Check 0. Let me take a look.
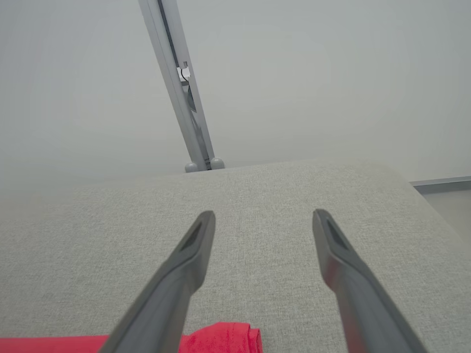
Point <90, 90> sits 64.5 centimetres from the camera.
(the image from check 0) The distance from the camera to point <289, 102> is 63.3 centimetres.
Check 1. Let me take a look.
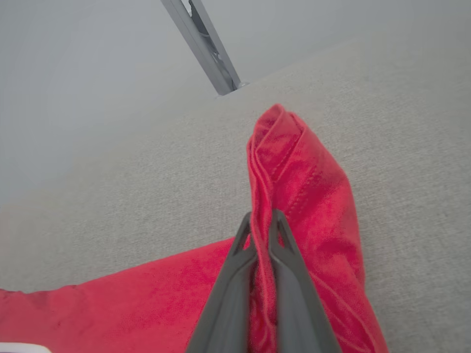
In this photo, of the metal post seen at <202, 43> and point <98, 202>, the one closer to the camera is point <98, 202>.
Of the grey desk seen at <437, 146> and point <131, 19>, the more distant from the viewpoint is point <131, 19>.
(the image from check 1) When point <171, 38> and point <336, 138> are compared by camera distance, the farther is point <171, 38>.
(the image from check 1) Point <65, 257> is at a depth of 28.0 centimetres.
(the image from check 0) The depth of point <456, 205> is 69.4 centimetres.
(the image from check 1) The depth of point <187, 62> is 62.5 centimetres.
